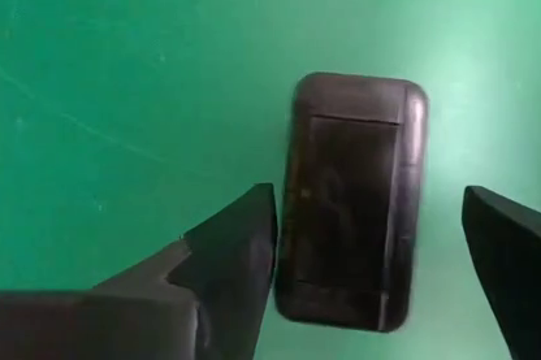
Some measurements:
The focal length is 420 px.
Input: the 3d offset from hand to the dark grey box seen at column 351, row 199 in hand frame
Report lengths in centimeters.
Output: Move the gripper 0.6 cm to the left, 0.8 cm up and 1.4 cm back.
